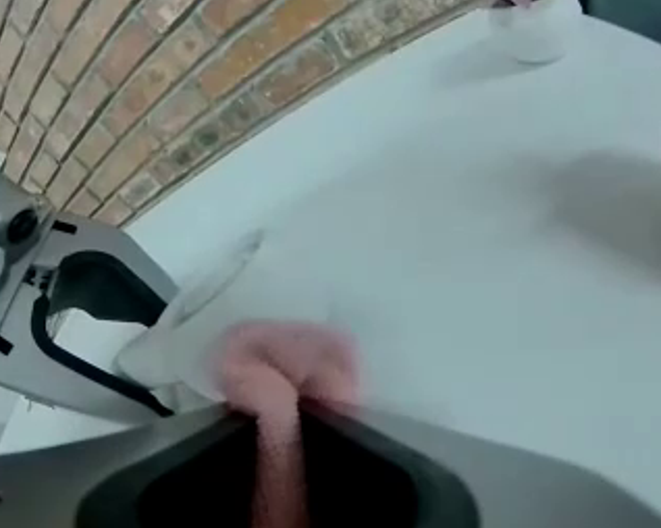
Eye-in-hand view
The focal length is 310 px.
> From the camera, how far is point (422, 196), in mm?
160mm
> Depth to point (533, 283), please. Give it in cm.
10.2cm
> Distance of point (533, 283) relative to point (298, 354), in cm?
8.6cm
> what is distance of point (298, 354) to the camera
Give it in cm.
11.1cm
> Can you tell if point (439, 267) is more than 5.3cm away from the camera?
yep
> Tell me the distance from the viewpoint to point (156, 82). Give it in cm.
35.8cm
